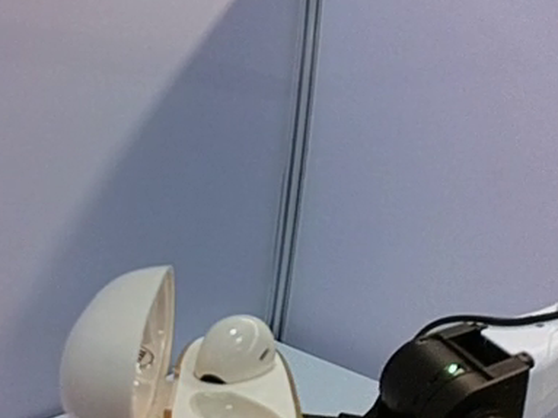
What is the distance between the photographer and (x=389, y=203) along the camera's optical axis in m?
0.891

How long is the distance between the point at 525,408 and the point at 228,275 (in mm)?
684

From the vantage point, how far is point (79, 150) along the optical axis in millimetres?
583

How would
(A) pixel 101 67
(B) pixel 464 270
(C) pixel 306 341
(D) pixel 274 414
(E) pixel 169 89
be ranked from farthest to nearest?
(C) pixel 306 341 → (B) pixel 464 270 → (E) pixel 169 89 → (A) pixel 101 67 → (D) pixel 274 414

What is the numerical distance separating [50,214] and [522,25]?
30.33 inches

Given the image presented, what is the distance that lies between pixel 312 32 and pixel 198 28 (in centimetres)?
30.4

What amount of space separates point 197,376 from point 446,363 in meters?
0.214

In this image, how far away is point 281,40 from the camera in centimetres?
89.4

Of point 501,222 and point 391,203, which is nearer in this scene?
point 501,222

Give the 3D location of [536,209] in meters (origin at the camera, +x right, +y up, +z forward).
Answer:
(0.422, 0.002, 0.738)

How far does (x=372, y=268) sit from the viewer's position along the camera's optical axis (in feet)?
3.019

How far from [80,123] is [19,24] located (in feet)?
0.491

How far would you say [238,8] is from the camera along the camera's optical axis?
776 mm

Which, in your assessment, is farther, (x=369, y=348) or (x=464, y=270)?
(x=369, y=348)

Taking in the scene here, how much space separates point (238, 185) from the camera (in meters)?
0.864

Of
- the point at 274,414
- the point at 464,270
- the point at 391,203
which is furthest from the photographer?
the point at 391,203

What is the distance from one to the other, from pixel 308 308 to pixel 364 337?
13.8 cm

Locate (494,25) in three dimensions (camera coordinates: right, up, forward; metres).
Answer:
(0.369, 0.307, 0.749)

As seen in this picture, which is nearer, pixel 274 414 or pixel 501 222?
pixel 274 414

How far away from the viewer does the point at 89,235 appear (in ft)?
2.037

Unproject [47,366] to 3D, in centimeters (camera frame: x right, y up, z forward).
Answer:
(-30.9, -21.3, 59.2)

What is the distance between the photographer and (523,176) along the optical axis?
2.452ft

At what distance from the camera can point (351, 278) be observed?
0.949 metres
